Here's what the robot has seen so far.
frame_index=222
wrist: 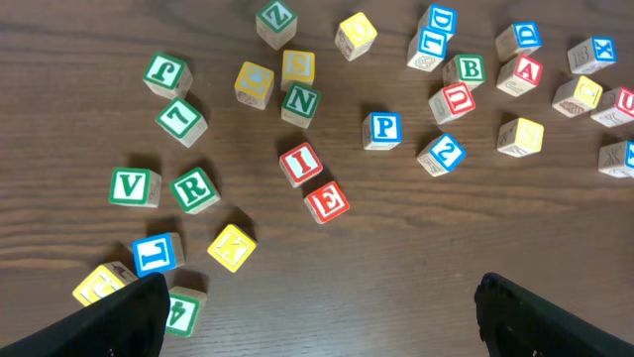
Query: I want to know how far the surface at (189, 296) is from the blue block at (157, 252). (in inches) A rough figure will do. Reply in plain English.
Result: About 2 in.
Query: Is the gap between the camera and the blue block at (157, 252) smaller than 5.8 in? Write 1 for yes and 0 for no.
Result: 0
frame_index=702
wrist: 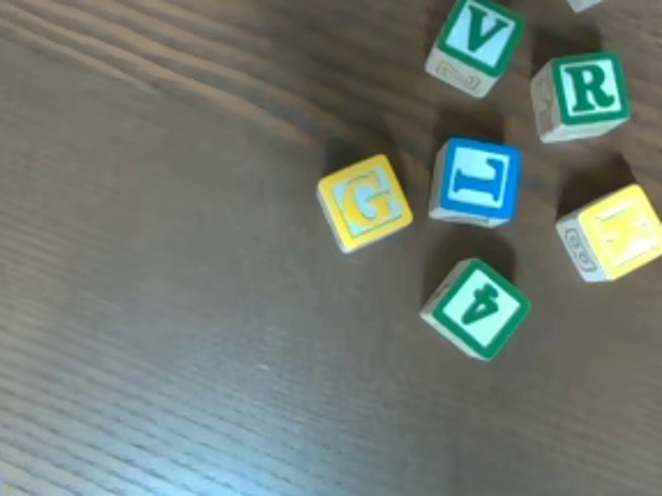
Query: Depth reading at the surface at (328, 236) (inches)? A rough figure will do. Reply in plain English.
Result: 13 in from the camera.
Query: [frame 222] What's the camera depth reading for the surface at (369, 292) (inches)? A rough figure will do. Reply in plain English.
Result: It's 12 in away.
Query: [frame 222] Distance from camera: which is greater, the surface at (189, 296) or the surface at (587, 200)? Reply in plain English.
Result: It would be the surface at (587, 200).
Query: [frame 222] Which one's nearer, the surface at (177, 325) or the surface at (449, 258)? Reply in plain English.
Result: The surface at (177, 325) is nearer.
